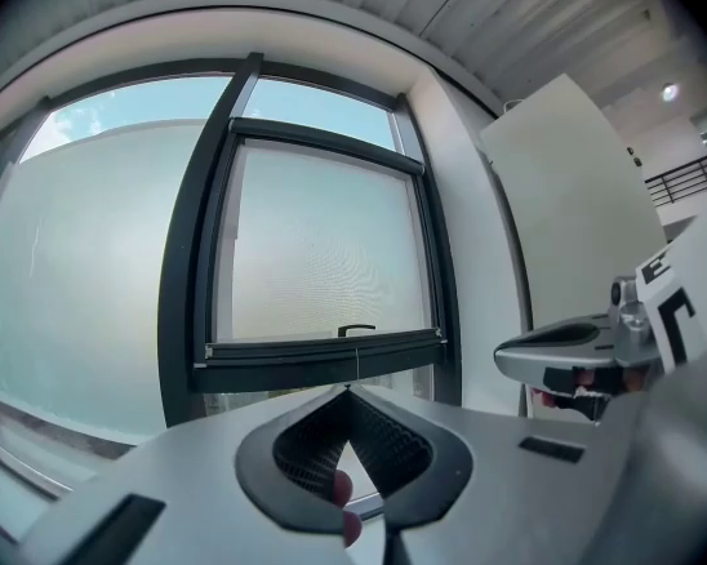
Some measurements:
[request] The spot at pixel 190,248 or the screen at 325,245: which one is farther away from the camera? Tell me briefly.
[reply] Looks like the screen at 325,245.
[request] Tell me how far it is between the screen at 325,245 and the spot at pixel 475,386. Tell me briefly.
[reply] 761 mm
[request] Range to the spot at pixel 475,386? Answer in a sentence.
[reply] It's roughly 610 mm from the lens.
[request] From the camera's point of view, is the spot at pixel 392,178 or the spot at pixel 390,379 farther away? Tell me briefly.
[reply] The spot at pixel 392,178, by depth.
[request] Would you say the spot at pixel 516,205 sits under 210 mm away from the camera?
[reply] nope
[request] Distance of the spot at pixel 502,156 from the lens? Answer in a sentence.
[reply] The depth is 532 mm.
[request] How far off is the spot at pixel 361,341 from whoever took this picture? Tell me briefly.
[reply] 596 mm, roughly.
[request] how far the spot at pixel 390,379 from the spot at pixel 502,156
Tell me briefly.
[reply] 930 mm or so.
